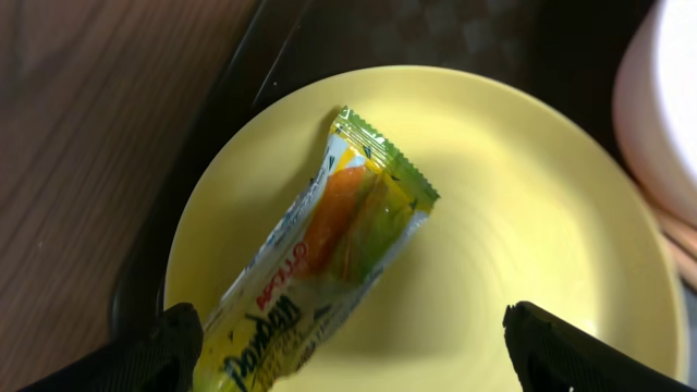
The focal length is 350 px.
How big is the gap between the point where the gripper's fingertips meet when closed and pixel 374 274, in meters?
0.049

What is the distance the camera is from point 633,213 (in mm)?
116

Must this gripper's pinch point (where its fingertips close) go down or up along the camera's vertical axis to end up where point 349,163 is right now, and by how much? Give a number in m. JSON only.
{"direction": "up", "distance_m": 0.047}

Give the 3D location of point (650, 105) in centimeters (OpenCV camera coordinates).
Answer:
(8.0, -2.5, 9.4)

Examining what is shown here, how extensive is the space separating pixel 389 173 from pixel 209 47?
4.40 inches

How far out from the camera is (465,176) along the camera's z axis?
0.465ft

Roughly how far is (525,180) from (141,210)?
0.585 feet

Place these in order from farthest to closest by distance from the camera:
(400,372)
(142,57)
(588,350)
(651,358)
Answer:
(142,57) → (400,372) → (651,358) → (588,350)

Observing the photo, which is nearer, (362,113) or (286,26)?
(362,113)

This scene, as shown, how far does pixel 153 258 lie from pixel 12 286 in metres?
0.090

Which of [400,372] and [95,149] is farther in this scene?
[95,149]

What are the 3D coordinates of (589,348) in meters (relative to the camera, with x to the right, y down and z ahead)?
(0.045, 0.029, 0.066)

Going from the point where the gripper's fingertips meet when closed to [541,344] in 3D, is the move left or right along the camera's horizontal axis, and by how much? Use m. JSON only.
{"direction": "right", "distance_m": 0.044}

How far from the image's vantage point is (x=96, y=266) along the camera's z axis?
0.181 metres

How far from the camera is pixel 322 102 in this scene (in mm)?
137

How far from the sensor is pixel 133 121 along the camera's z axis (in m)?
0.181

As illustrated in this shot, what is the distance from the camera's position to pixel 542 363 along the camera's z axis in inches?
3.13

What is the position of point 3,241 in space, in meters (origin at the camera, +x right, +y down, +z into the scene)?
(-0.192, 0.025, 0.194)

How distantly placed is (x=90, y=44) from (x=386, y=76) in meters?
0.168

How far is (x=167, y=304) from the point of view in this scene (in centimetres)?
14.2

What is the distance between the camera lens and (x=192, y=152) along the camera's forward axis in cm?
17.3

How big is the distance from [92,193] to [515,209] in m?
0.206

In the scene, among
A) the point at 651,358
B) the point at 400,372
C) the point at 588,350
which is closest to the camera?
the point at 588,350

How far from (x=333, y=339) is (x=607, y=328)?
10.4 cm

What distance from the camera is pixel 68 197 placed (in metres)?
0.187

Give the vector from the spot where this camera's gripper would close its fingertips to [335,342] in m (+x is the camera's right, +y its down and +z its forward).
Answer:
(-0.005, 0.029, 0.056)

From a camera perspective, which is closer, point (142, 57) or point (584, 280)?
point (584, 280)
